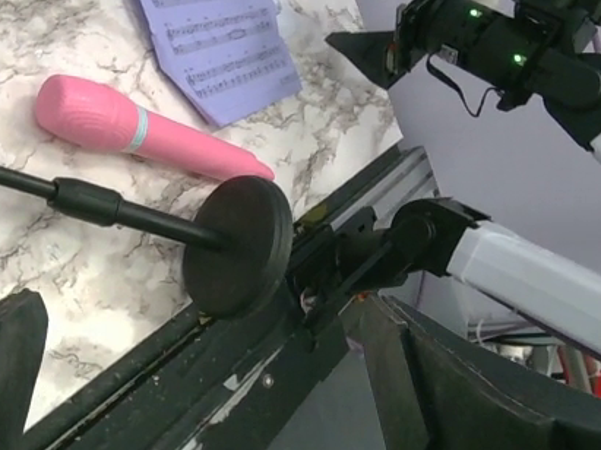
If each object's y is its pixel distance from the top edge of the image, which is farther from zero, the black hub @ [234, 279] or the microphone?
the black hub
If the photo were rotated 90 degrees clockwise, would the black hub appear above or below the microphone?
below
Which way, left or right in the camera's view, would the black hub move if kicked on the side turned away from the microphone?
left
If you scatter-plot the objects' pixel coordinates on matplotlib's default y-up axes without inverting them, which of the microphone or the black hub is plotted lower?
the microphone
